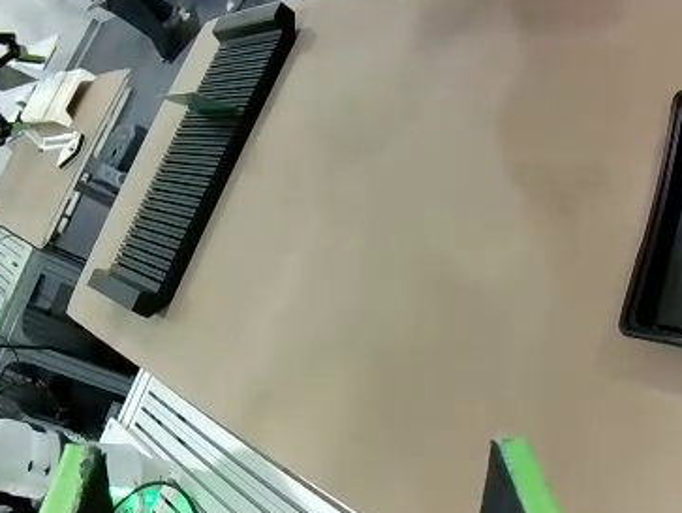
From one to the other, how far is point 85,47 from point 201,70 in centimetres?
447.2

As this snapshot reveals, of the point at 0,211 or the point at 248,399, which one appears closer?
the point at 248,399

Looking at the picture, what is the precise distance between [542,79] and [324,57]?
1.165 feet

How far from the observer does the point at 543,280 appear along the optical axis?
514mm

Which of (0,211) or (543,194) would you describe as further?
(0,211)

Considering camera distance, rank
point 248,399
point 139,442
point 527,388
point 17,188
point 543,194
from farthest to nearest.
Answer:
point 17,188, point 139,442, point 248,399, point 543,194, point 527,388

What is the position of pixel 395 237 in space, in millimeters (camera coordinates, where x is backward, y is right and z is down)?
(-646, 52, -18)

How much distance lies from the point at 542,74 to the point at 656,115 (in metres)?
0.133

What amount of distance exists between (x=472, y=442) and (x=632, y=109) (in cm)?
29.6

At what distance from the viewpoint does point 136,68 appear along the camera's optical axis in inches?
156.80

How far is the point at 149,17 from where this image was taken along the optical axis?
3652 millimetres

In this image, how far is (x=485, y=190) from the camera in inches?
23.34

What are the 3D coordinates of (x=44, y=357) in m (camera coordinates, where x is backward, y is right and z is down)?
(-1.910, -0.901, 0.311)

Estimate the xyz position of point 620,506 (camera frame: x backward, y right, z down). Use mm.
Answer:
(-400, 187, 162)

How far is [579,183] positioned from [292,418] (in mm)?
344

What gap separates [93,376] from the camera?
198.9cm

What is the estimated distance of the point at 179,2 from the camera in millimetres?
3963

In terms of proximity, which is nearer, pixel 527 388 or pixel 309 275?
pixel 527 388

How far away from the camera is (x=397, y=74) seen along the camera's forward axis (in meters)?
0.748

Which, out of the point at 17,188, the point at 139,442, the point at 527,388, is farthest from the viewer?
the point at 17,188

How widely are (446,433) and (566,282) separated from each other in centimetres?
15.0

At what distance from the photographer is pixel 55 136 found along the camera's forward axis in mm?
2036

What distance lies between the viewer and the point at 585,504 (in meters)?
0.418
